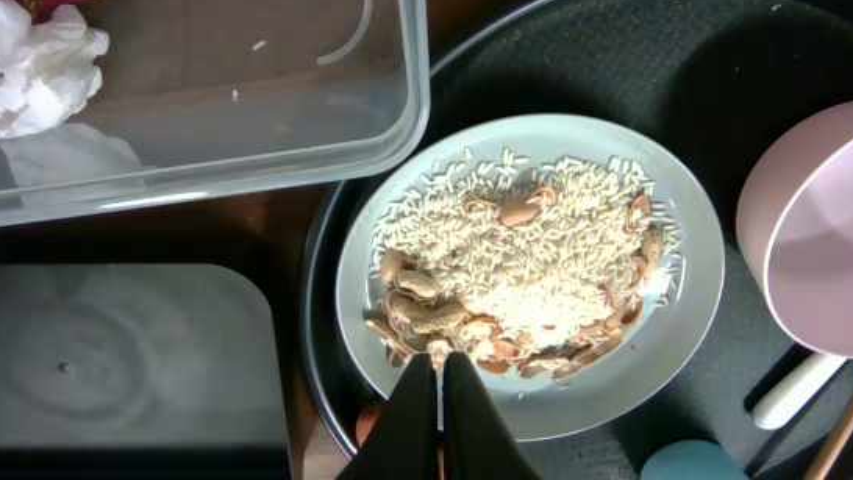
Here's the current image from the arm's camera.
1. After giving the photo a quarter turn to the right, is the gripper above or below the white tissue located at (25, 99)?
Below
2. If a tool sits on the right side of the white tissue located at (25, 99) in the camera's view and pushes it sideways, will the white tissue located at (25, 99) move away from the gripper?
Yes
